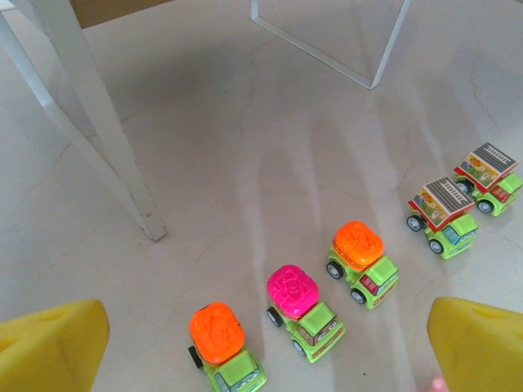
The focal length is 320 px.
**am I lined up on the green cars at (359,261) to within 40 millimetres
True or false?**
False

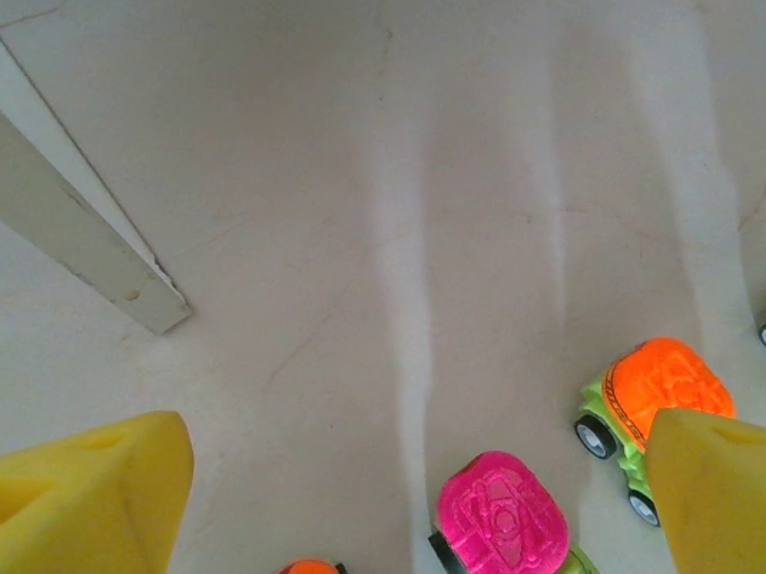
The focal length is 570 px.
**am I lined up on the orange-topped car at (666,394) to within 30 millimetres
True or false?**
False

